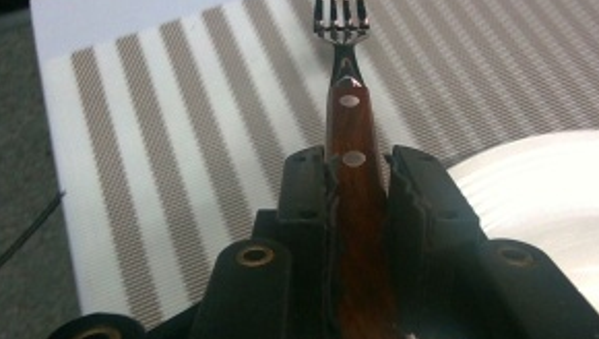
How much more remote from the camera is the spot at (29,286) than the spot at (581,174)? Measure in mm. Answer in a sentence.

Along the optical axis, the spot at (29,286) lies beyond the spot at (581,174) by 660mm.

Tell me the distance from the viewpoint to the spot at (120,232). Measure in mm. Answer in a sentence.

The camera sees the spot at (120,232) at a depth of 188mm.

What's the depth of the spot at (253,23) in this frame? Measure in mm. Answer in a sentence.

The depth of the spot at (253,23) is 232mm.

